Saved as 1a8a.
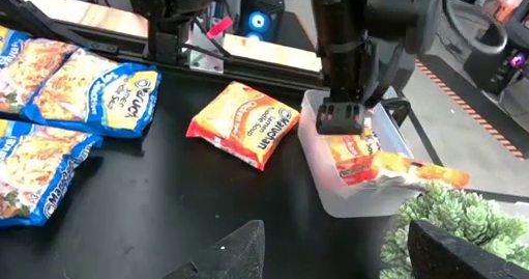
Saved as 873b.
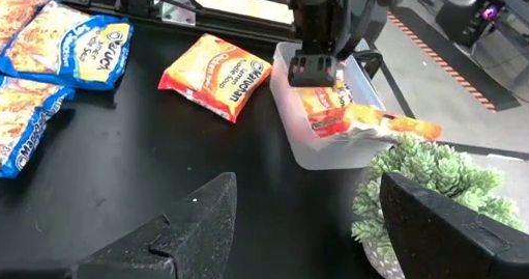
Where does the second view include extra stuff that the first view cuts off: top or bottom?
bottom
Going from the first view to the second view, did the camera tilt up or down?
down
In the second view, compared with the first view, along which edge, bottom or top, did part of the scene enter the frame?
bottom
